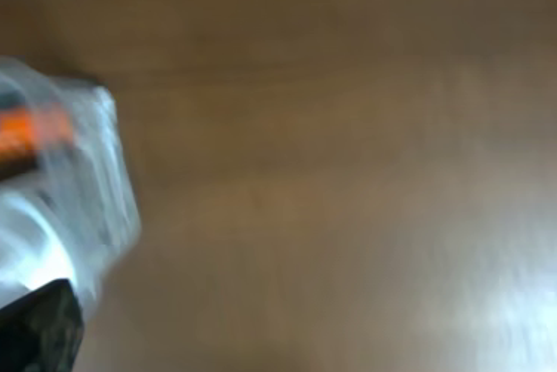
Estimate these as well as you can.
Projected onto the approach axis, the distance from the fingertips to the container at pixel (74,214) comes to 13.0 centimeters.
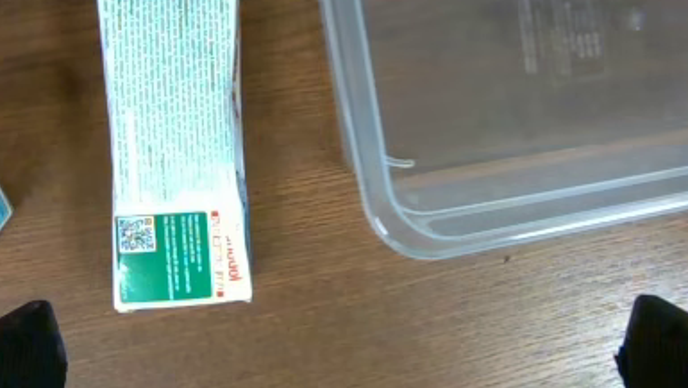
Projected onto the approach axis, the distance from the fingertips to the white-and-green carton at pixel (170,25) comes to 13.7 centimeters.
